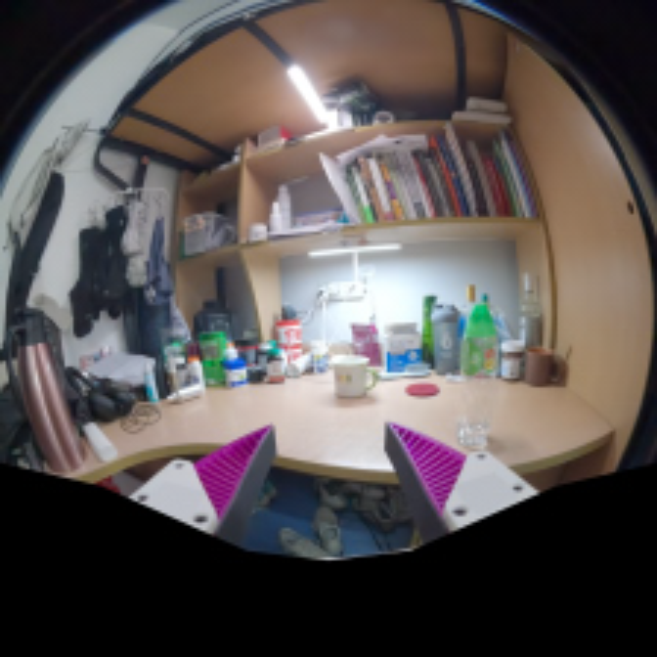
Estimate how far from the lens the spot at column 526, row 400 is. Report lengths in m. 0.448 meters
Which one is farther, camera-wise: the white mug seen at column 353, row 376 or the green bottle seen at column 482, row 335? the white mug
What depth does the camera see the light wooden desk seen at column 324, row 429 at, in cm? 47.7 centimeters
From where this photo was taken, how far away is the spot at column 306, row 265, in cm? 114.0 centimeters
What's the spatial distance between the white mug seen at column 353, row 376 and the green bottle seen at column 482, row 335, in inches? 14.2 inches
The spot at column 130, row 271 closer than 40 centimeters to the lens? nope
